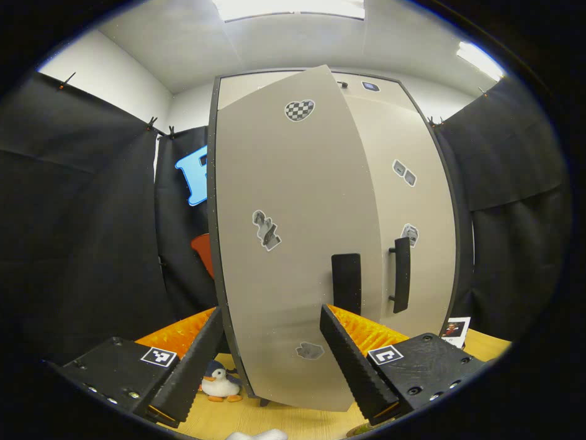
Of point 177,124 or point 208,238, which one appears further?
point 177,124

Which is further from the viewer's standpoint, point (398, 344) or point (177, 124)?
point (177, 124)

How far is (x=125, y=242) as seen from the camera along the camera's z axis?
0.599 meters

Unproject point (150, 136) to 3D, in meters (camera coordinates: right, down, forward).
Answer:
(-0.718, -0.497, 0.752)

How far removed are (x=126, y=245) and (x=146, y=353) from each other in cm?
82.5

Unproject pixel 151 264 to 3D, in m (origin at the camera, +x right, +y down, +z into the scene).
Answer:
(-0.647, 0.234, 0.740)

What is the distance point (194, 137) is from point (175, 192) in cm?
36.7

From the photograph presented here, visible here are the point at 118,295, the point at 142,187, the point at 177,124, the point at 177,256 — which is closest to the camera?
the point at 118,295

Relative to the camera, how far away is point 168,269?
0.841 meters

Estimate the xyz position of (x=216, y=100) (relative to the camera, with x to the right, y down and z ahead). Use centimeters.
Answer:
(-15.9, -29.7, 33.9)

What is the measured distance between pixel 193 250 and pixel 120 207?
426 mm

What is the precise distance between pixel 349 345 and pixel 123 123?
1.046 metres

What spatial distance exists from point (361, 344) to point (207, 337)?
8.7 centimetres

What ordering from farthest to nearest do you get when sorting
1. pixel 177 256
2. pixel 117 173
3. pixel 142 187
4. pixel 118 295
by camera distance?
pixel 177 256 > pixel 142 187 > pixel 117 173 > pixel 118 295

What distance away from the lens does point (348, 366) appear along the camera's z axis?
7.3cm

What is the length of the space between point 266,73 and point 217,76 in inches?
4.86

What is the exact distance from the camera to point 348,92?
1.176ft

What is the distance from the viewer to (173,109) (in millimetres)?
1225

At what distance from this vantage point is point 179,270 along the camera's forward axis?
2.797 ft

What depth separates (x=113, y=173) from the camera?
21.13 inches

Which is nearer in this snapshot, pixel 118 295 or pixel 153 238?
pixel 118 295

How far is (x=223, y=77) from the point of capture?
1.142 feet

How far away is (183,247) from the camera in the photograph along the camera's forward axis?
2.841 feet
